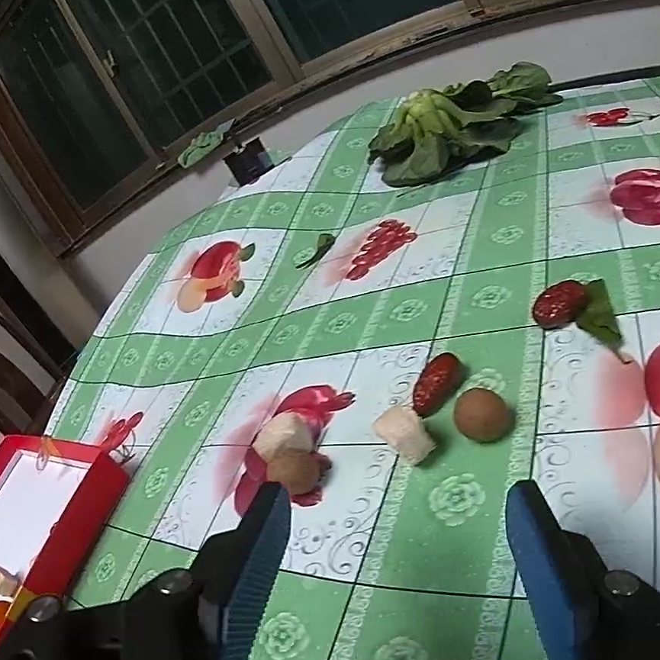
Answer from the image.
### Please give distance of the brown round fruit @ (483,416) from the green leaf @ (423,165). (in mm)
Close to 338mm.

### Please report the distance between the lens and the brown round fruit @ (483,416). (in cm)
That's 18.0cm.

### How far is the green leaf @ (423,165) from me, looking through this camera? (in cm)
Looks like 43.3cm.

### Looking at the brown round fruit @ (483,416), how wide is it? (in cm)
Something like 2.0cm.

